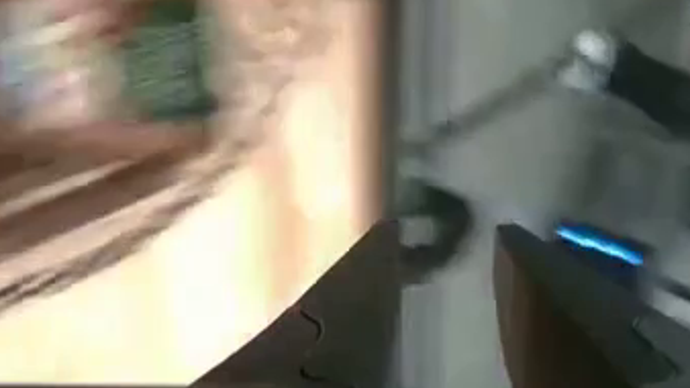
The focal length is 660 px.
1. Checking: how far is the spot at 554,113 from my camera right now?
2787 mm
2. Depth-wise, which is further back, the spot at 188,246 or the spot at 113,92?
The spot at 188,246
3. Could you estimate how far the spot at 537,305 is from the camera?
84 mm
4. closest to cam between the spot at 537,54 and the spot at 370,384?
The spot at 370,384
5. what depth is the spot at 629,229 at
3423 mm
